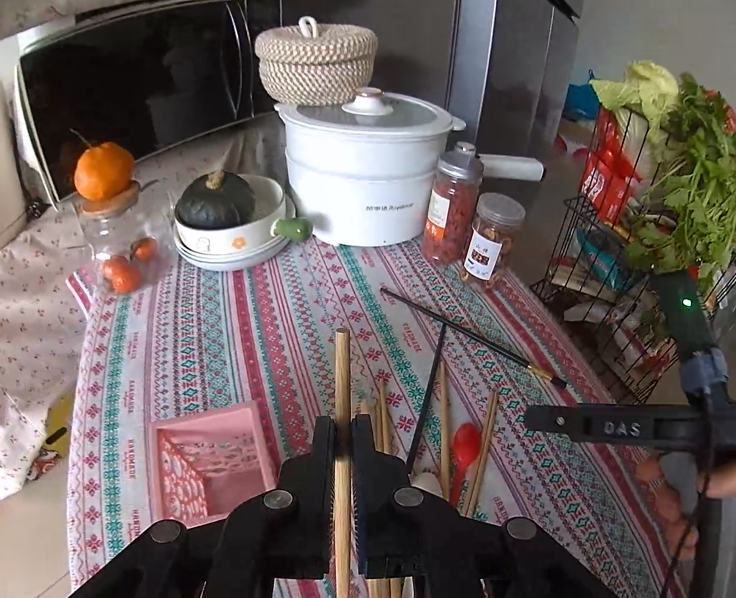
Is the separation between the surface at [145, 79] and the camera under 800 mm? Yes.
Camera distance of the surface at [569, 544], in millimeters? 232 mm.
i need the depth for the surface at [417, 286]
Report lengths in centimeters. Maybe 47.2 cm.
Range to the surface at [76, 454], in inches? Looks like 10.0 in.
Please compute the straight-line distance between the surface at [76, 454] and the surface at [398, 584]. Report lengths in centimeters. About 33.0 cm, straight-line.
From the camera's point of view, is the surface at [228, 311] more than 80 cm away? No.
